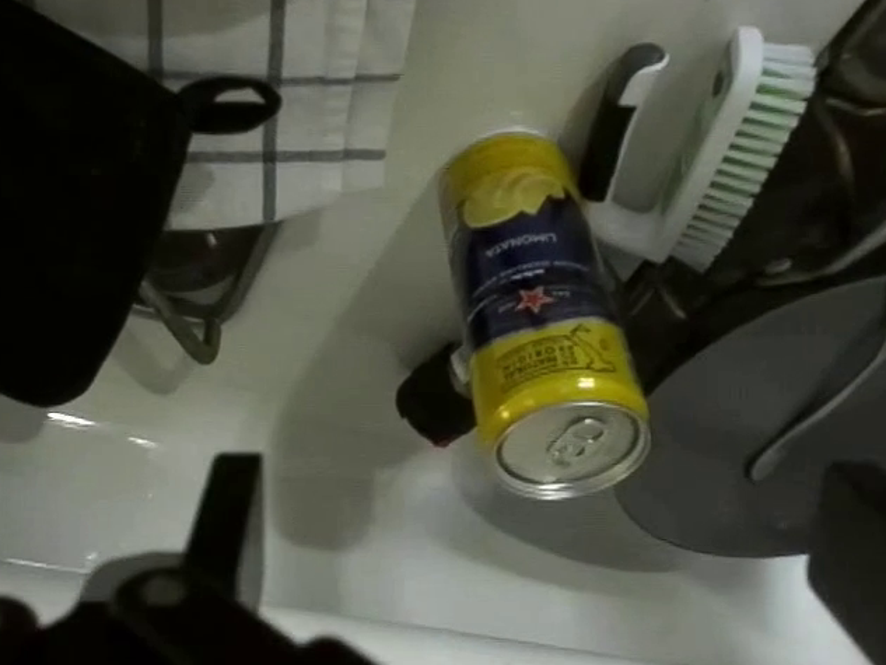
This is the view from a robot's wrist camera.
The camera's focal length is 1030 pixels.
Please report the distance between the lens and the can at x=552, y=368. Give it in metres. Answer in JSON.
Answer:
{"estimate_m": 0.336}
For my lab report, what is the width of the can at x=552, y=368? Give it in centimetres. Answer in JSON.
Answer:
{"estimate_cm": 5.3}
